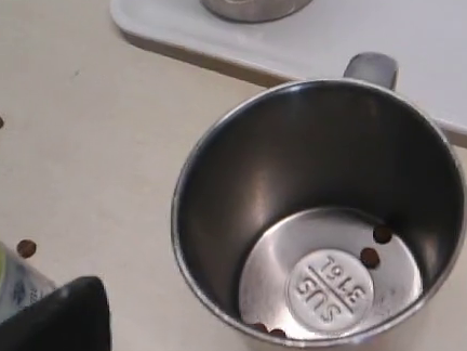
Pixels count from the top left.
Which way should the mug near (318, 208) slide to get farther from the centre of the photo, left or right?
Right

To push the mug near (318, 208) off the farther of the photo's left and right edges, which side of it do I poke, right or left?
Right

